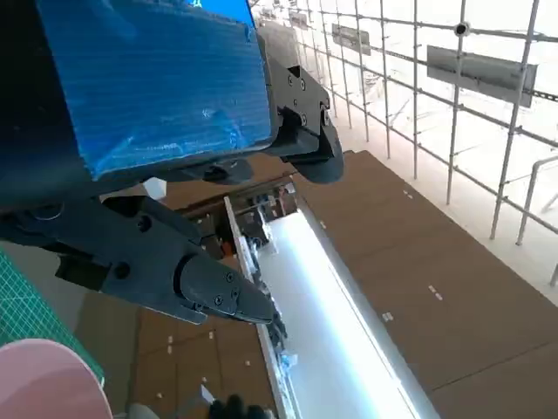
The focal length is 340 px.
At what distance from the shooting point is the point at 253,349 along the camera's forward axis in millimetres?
2026

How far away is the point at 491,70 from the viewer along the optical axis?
2.505 metres

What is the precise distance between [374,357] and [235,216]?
212.9 cm

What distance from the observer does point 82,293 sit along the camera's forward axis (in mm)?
1891

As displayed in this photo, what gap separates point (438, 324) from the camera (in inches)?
73.72

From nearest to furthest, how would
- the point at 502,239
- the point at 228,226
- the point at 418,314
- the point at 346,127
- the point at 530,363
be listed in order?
1. the point at 530,363
2. the point at 418,314
3. the point at 502,239
4. the point at 228,226
5. the point at 346,127

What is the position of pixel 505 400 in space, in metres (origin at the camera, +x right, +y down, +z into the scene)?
(1.000, 0.830, 1.491)

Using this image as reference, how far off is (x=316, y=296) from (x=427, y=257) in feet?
2.770

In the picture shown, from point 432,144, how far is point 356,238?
4.906 feet

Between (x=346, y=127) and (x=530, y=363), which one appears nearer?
(x=530, y=363)

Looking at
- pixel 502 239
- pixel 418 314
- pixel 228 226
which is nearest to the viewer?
pixel 418 314

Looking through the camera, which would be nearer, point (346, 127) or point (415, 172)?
point (415, 172)

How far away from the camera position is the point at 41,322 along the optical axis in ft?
1.391

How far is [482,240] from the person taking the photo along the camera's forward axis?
2710mm

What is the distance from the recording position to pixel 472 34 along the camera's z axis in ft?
8.550

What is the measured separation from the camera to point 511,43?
2.348 meters

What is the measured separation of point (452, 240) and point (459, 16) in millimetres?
1774

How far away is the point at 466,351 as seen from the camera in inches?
67.28

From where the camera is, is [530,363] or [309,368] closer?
[530,363]

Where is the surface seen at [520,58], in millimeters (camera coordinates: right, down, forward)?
(1662, -1047, 2324)

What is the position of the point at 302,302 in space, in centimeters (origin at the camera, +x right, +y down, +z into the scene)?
(18.9, 68.7, 259.0)

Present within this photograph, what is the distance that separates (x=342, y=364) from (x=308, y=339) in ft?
0.972

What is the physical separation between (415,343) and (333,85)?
12.974 ft
